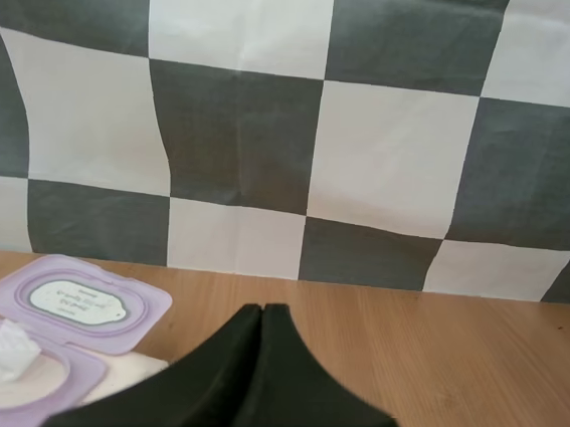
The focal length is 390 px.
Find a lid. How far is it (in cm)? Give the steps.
Location: (66, 299)
Endpoints: (5, 278), (148, 330)
Apparent size = √((148 − 5)² + (330 − 278)²) = 152 px
Real size ≈ 10.6 cm
Distance = focal length × real size ÷ apparent size = 390 × 10.6 ÷ 152 = 27.2 cm
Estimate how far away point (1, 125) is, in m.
0.397
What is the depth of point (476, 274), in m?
0.465
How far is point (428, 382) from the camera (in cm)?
33.8
